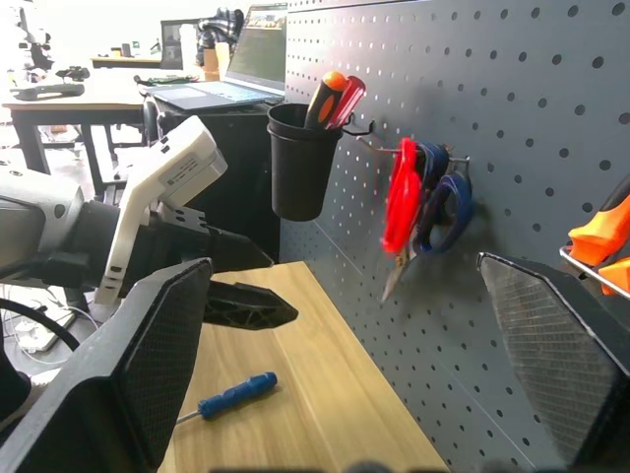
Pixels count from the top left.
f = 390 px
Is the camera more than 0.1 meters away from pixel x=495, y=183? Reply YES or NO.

YES

